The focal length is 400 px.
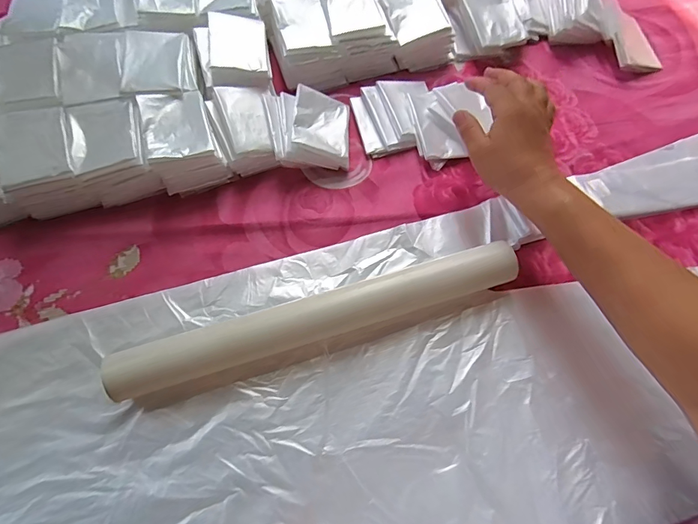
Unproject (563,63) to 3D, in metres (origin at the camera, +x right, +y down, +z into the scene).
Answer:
(0.265, -0.245, 0.516)

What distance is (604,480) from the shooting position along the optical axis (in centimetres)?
32.6

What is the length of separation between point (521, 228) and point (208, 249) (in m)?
0.312

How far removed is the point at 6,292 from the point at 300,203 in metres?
0.294

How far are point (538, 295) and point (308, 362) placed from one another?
0.225 metres

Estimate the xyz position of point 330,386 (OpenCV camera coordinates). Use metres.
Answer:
(-0.017, 0.109, 0.349)

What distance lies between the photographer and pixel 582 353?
36.9cm

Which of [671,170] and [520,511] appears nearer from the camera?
[520,511]

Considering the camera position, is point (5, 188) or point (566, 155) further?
point (566, 155)

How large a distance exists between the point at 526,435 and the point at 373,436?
127 mm

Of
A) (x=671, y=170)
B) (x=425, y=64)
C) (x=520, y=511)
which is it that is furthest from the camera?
(x=425, y=64)

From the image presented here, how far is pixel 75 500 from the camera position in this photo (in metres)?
0.305

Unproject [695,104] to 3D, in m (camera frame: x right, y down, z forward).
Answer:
(0.401, -0.182, 0.486)

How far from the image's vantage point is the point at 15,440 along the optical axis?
1.045 ft

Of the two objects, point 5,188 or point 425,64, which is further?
point 425,64

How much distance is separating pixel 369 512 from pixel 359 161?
336mm

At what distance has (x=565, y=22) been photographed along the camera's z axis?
1.653 ft

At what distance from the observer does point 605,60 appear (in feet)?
1.690

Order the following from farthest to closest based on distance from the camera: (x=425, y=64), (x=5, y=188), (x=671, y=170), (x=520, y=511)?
1. (x=425, y=64)
2. (x=671, y=170)
3. (x=5, y=188)
4. (x=520, y=511)

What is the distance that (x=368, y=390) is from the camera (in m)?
0.349

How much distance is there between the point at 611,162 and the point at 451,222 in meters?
0.207

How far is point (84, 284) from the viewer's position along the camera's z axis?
381 mm

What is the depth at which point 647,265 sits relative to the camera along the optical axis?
0.985 feet
